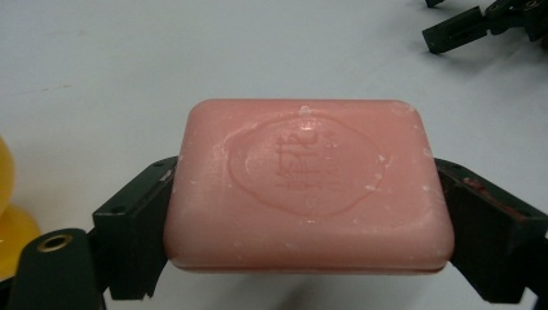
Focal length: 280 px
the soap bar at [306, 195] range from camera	7 cm
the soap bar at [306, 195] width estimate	5 cm
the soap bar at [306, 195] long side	7 cm
